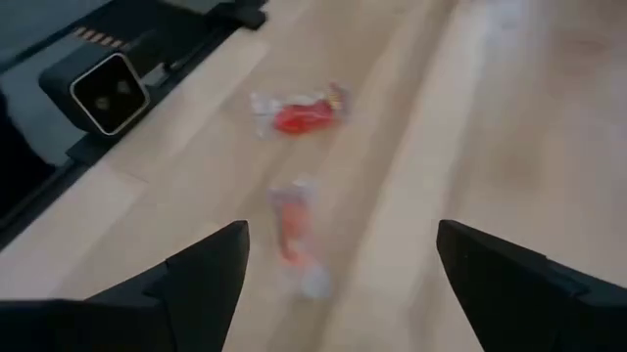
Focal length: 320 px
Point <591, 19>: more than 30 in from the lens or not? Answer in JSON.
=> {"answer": false}
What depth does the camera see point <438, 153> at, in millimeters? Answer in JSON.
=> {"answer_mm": 233}
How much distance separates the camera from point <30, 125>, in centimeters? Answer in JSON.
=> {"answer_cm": 22.9}
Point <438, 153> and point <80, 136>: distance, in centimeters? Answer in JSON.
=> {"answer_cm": 26.0}
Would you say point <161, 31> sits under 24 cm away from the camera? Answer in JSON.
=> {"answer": false}
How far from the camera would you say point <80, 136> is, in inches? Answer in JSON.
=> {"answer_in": 8.9}
